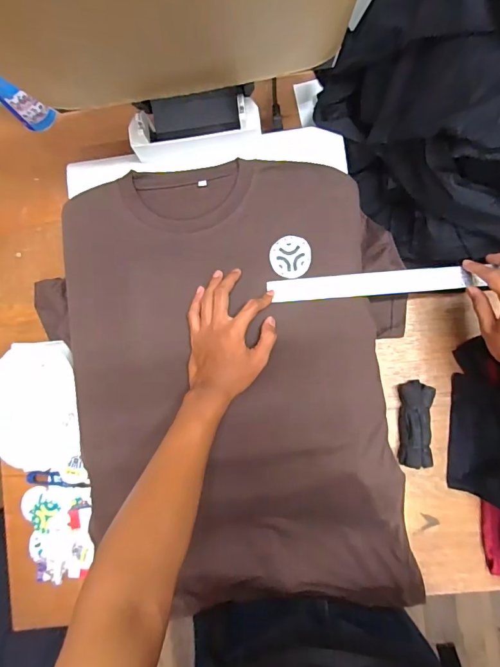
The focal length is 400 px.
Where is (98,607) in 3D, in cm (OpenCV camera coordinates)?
(-11.5, 20.8, 30.0)

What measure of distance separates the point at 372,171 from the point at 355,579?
0.629 m

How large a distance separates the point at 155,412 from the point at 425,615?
4.412 ft

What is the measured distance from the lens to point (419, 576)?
1.983 ft

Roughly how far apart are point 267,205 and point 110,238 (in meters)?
0.228

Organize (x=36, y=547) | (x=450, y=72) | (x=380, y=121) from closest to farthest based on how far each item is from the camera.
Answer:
(x=450, y=72) < (x=380, y=121) < (x=36, y=547)

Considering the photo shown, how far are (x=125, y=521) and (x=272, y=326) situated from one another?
288 mm

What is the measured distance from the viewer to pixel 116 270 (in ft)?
1.850

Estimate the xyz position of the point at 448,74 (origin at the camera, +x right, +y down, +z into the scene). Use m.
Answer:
(0.202, -0.263, 0.403)

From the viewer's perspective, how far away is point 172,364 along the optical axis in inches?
21.91

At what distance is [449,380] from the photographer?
0.623 m

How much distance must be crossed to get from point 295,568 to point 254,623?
125 mm

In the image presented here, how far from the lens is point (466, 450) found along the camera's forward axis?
1.959 ft

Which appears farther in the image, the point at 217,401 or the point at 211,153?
the point at 211,153

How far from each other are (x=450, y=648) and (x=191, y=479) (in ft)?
1.491

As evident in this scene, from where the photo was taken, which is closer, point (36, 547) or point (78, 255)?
point (78, 255)

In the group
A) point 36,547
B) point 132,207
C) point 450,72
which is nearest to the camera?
point 450,72

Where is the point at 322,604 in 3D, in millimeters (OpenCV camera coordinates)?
(103, 383, 560)

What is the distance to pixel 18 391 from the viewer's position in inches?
24.64

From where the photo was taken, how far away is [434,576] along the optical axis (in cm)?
60.8

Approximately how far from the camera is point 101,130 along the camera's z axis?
723 mm

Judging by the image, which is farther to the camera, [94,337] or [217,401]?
[94,337]

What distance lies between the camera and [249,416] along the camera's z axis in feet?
1.769
